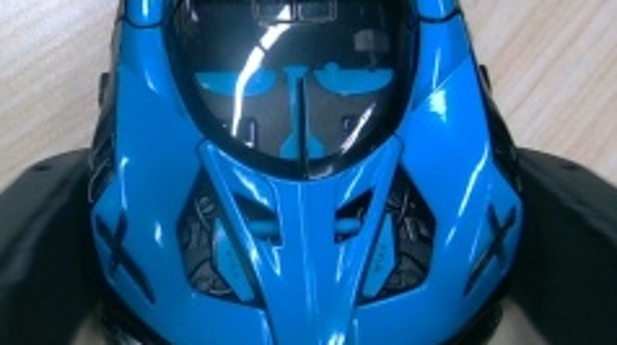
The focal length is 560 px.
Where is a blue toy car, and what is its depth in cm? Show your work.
Location: (307, 206)
Endpoints: (97, 127), (504, 127)
Size in the image = 504 - 97 = 407 px
Physical size ≈ 6.0 cm
Distance from the camera = focal length × physical size / size in the image = 560 × 6.0 / 407 = 8.3 cm
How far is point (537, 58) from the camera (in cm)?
12.8
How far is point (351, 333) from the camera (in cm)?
7.3
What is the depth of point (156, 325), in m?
0.074
